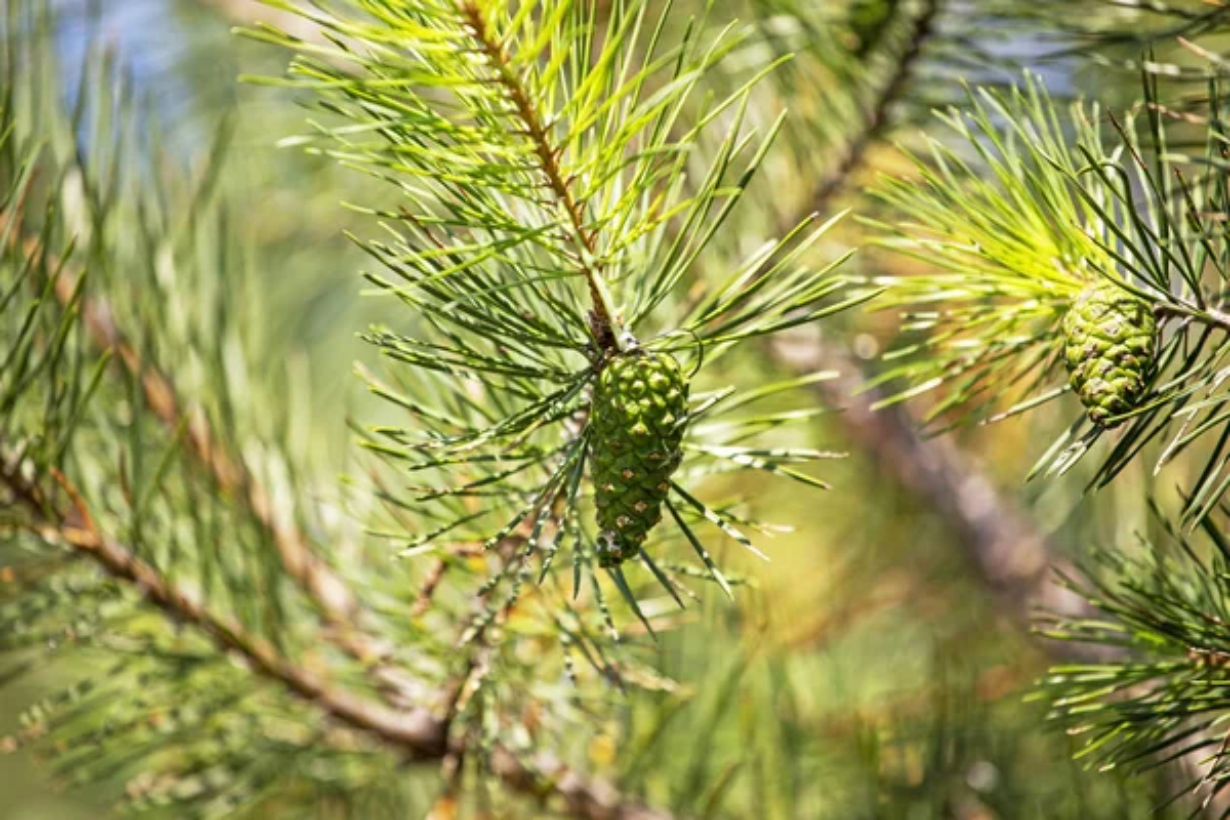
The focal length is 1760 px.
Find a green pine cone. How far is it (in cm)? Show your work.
Pixel: (634, 447)
Endpoints: (616, 564), (646, 351)
Span in pixels = sqrt((646 - 616)**2 + (564 - 351)**2) = 215 px
True span ~ 4.9 cm
Distance from the camera = focal length * true span / span in pixels = 1760 * 4.9 / 215 = 40.1 cm
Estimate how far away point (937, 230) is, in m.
0.439
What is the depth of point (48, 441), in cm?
50.2
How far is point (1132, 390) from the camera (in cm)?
39.4
